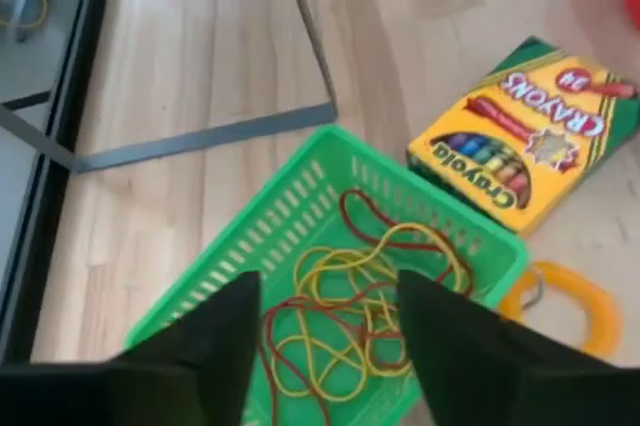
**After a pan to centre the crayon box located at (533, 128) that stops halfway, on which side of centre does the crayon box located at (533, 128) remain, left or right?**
Right

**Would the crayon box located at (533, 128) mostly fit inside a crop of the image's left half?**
No

